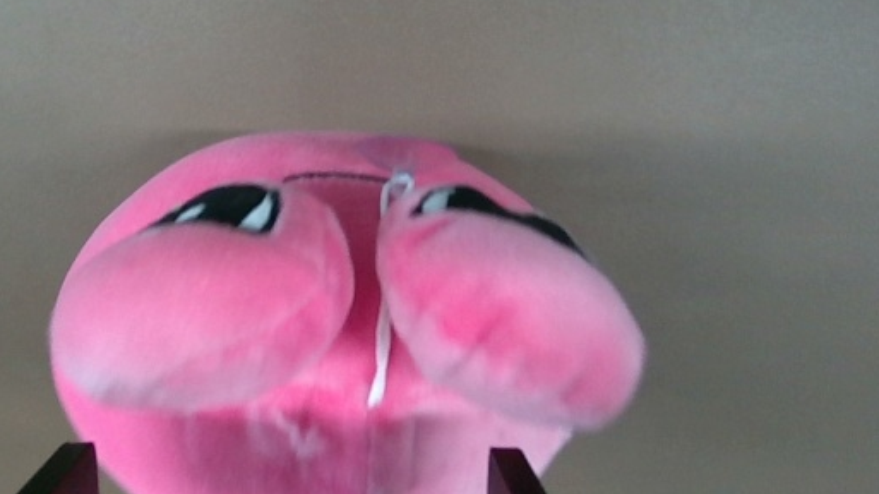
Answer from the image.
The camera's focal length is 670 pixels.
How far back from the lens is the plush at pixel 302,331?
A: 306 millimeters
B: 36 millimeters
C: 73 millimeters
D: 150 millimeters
D
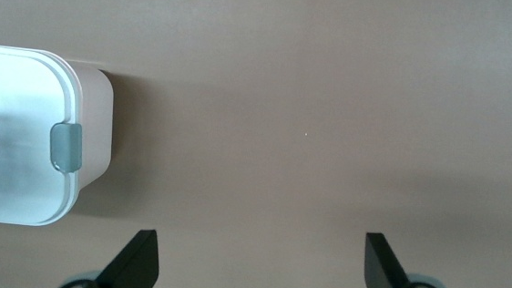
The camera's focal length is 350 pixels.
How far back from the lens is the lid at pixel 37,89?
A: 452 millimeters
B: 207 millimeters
A
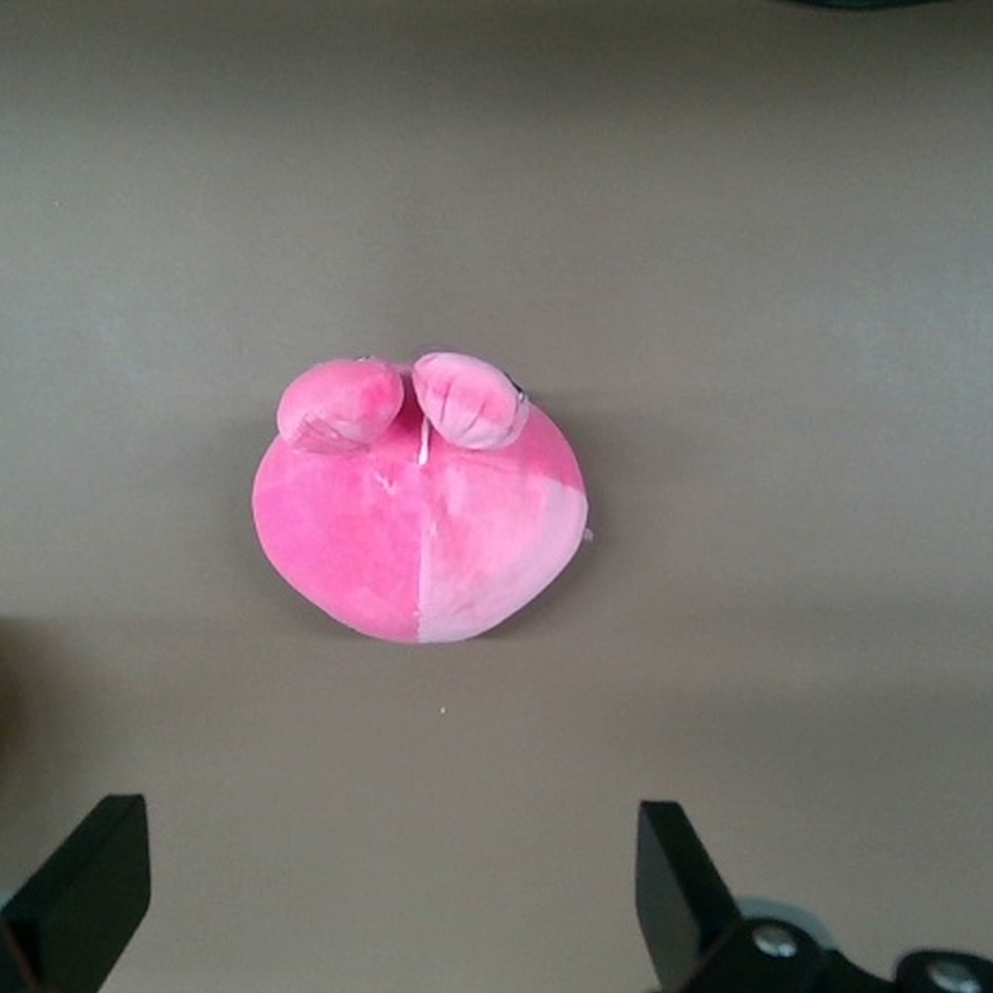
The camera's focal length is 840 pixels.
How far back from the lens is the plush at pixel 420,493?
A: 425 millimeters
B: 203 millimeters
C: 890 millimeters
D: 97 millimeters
A
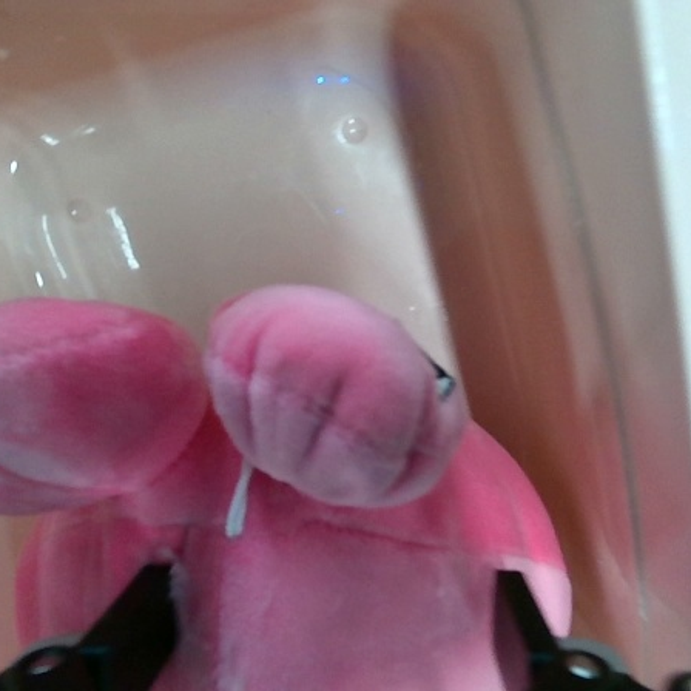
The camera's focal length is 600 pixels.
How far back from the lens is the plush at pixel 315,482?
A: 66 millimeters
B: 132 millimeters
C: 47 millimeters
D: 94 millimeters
B
